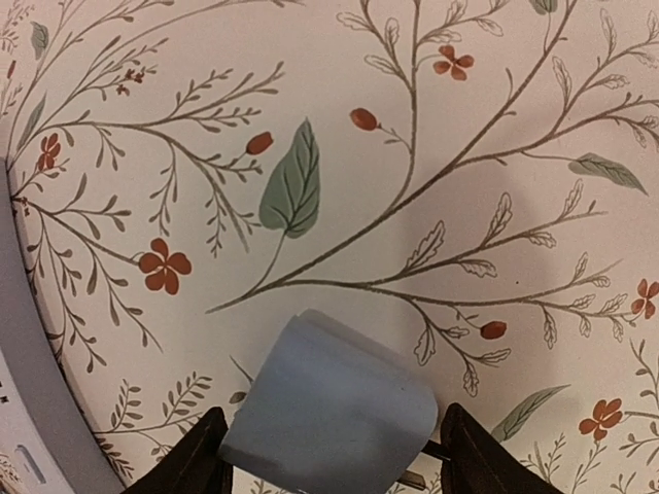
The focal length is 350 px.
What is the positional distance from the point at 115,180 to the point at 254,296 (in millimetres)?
64

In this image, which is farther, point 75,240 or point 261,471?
point 75,240

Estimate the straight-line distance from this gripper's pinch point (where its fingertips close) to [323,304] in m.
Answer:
0.04

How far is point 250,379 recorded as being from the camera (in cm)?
10.2

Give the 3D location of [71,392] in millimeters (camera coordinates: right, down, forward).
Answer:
(-110, 63, 112)

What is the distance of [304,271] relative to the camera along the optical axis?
0.10 metres

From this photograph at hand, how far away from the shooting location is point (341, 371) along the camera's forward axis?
74mm

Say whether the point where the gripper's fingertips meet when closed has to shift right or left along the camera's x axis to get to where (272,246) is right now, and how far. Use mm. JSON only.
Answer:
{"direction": "left", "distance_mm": 18}

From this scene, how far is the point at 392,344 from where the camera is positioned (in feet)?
0.32

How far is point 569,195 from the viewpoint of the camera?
89mm

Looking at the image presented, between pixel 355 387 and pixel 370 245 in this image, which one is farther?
pixel 370 245

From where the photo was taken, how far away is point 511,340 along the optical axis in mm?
93

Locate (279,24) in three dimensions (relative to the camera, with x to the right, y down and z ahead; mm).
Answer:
(-16, -70, 96)

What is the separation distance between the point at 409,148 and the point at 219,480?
10.7 cm

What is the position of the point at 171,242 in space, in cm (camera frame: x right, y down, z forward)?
(-5.0, -0.1, 10.3)

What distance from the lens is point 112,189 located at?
0.10 metres

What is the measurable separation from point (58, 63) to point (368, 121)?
136mm

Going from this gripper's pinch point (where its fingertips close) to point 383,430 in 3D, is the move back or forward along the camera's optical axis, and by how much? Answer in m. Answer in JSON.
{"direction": "back", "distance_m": 0.023}

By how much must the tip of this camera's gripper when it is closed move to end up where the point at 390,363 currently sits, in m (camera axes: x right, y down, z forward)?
(0.016, -0.019, 0.003)

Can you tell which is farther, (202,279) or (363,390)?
(202,279)

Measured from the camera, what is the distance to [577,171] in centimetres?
8.8

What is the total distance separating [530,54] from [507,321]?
84 millimetres

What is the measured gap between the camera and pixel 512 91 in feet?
0.29

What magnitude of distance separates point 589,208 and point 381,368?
0.263ft

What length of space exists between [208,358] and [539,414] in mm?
110
